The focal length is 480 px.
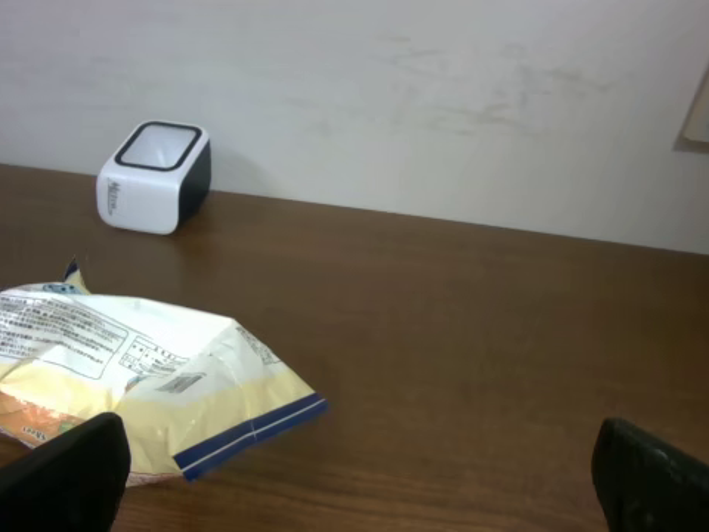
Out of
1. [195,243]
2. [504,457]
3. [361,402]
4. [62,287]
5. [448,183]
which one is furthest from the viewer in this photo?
[448,183]

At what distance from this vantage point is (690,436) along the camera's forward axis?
339 millimetres

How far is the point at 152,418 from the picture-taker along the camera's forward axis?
0.24m

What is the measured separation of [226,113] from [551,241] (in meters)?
0.44

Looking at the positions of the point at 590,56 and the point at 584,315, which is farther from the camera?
the point at 590,56

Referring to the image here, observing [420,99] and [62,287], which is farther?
[420,99]

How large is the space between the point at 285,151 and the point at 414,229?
0.19 m

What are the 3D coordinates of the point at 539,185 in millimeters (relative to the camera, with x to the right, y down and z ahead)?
(231, -100, 592)

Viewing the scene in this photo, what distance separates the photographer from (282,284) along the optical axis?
0.46 metres

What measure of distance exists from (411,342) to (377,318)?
40 mm

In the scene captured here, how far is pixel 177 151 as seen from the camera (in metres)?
0.53

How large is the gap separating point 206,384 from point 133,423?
1.57 inches

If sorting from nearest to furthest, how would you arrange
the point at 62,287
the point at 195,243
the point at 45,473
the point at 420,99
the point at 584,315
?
the point at 45,473 → the point at 62,287 → the point at 584,315 → the point at 195,243 → the point at 420,99

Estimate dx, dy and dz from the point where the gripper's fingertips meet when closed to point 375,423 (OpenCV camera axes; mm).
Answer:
(14, 71, 227)

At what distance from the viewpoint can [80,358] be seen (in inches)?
10.12

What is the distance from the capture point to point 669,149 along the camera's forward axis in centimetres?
55.5

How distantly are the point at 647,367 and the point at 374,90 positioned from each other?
0.40 m

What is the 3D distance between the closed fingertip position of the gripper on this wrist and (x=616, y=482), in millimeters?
48

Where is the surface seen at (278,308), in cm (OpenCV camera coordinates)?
(-6.7, 3.7, 42.3)

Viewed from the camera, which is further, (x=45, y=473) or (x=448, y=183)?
(x=448, y=183)

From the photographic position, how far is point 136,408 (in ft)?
0.78

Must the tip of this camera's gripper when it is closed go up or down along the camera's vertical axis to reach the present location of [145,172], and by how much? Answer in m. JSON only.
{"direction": "up", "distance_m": 0.132}

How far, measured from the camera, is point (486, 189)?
60.2 cm

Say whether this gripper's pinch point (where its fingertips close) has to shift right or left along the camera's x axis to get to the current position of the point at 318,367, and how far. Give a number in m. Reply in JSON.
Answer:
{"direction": "left", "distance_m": 0.028}

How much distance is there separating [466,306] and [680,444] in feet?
0.64

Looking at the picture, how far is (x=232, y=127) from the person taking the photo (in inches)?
23.43

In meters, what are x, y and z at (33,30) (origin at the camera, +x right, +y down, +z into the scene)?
(-0.378, -0.278, 0.562)
